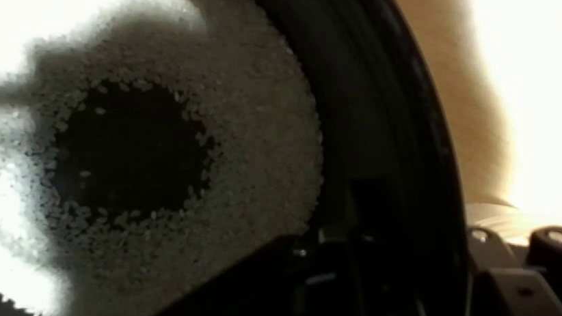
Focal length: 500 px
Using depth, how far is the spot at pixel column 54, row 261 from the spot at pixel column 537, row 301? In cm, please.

21.0

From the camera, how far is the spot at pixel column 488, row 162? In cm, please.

26.5

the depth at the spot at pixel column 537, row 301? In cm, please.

9.4

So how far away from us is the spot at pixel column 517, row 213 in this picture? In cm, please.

26.7

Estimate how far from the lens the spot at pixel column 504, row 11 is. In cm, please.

24.8

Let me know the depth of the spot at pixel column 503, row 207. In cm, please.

27.0

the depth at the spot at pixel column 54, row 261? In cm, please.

23.5

